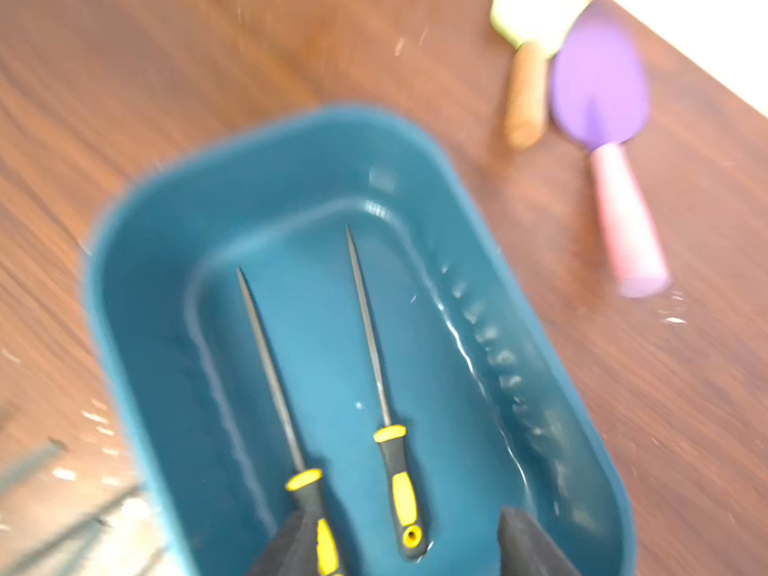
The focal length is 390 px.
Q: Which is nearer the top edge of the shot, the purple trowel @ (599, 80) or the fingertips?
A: The purple trowel @ (599, 80) is nearer the top of the shot than the fingertips.
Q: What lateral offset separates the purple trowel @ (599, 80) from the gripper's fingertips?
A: Roughly 16.2 centimeters right.
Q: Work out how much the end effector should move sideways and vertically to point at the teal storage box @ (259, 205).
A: Correction is 7.5 centimeters left and 4.4 centimeters up.
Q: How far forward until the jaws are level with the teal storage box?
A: Close to 15.1 centimeters.
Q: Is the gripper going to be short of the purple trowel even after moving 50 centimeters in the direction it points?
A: nope
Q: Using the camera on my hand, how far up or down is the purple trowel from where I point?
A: Jog 10.6 centimeters up.
